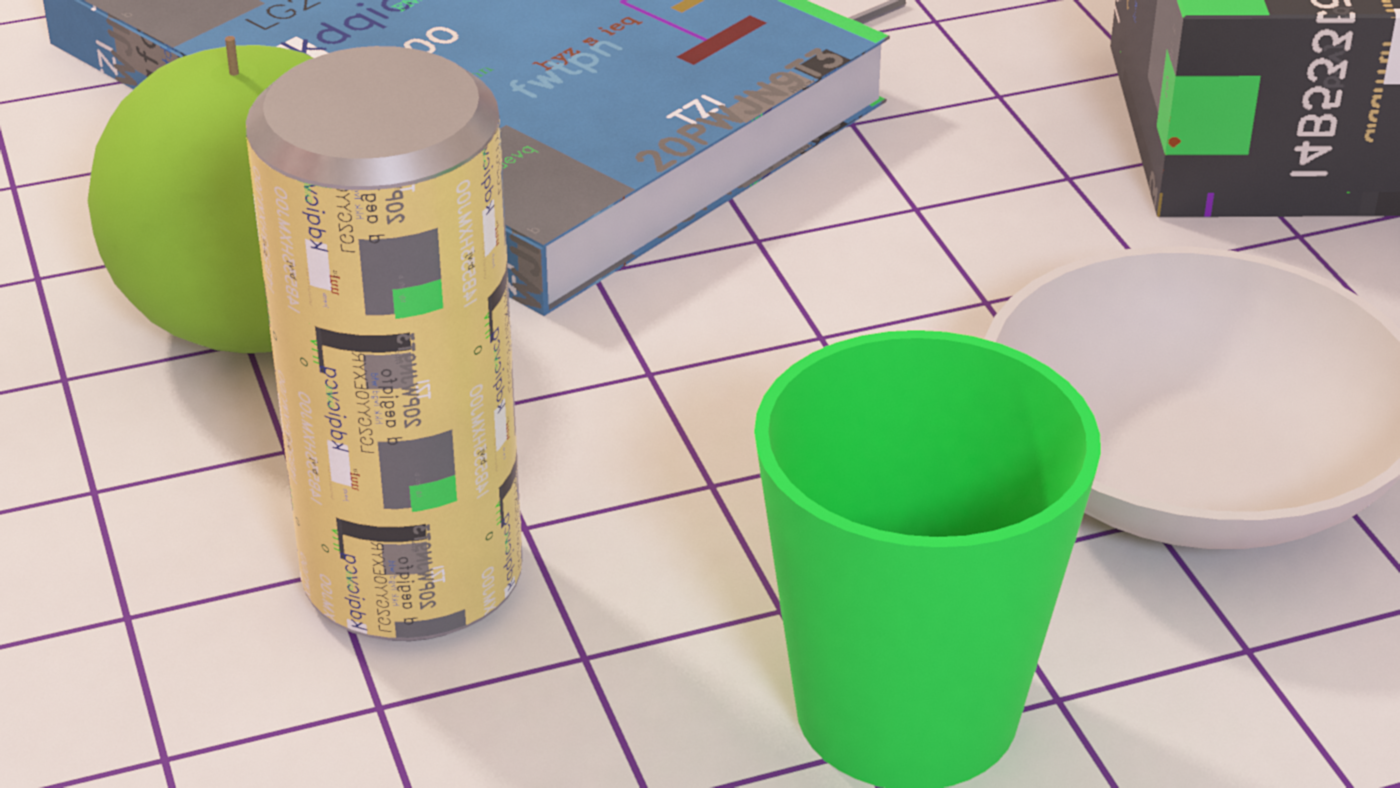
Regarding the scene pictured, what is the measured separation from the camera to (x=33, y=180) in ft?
2.50

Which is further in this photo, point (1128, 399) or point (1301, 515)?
point (1128, 399)

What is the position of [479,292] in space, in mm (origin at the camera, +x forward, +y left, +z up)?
(556, 47, 22)

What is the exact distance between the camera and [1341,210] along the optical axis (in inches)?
29.45

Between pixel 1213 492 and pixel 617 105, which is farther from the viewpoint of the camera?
pixel 617 105

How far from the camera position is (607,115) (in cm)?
74.9

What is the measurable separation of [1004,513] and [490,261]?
12.8cm

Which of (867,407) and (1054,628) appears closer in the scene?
(867,407)

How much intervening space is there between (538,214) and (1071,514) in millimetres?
230

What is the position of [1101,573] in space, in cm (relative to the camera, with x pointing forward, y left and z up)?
(62.8, -9.7, -4.3)

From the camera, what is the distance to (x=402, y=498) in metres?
0.58

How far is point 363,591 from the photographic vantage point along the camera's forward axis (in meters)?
0.59

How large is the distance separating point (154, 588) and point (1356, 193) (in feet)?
1.17

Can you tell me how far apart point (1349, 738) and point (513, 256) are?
0.26 metres

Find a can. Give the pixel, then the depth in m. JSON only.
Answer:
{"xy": [391, 336], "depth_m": 0.549}

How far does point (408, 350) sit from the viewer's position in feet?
1.81

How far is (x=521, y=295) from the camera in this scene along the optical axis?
713mm

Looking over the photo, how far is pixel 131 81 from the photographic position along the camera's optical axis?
802 millimetres
